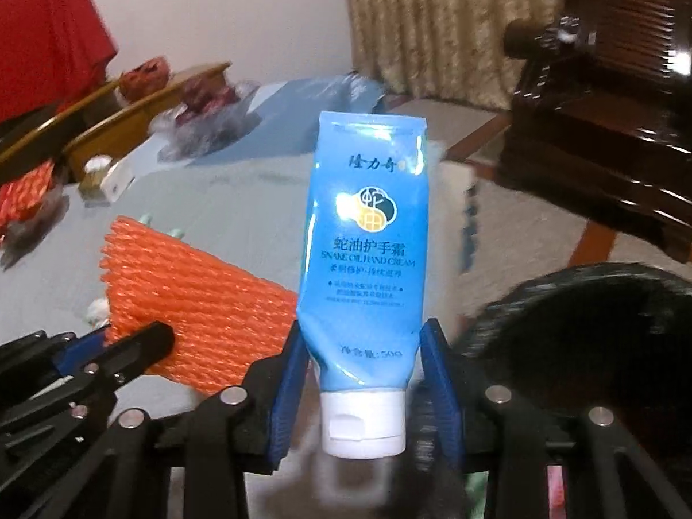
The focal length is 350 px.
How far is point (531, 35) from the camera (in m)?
0.90
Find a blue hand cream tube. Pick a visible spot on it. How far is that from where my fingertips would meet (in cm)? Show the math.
Where the fingertips would meet: pixel (368, 335), depth ≈ 12.9 cm
Blue hand cream tube: pixel (367, 259), depth ≈ 11.8 cm
Forward = object depth - fingertip depth = 11.8 - 12.9 = -1.1 cm
Right of the fingertips ≈ 0.0 cm
Down from the fingertips ≈ -2.9 cm
Total distance = √(forward² + right² + down²) = √((-1.1)² + 0.0² + (-2.9)²) = 3.1 cm
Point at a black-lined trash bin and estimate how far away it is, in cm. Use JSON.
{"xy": [634, 363], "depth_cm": 24.8}
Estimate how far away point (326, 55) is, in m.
2.23
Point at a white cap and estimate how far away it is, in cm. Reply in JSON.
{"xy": [362, 429], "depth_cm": 9.9}
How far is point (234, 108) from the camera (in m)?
0.63
